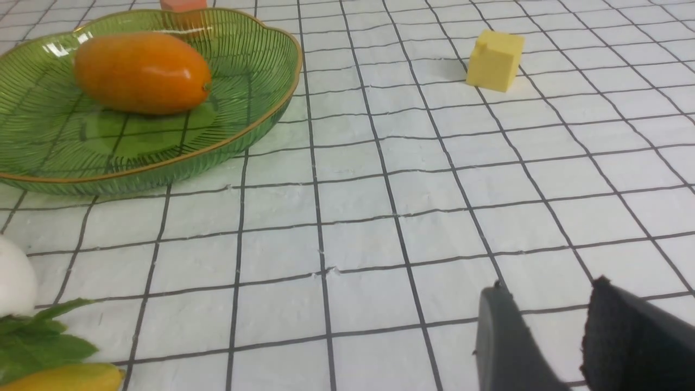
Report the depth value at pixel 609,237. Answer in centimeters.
28.5 centimeters
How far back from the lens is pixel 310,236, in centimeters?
29.2 centimeters
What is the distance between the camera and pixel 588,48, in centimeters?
46.2 centimeters
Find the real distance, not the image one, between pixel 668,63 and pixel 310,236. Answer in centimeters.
36.4 centimeters
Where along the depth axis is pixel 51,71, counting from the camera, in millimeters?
410 millimeters
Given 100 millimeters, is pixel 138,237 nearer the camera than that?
no
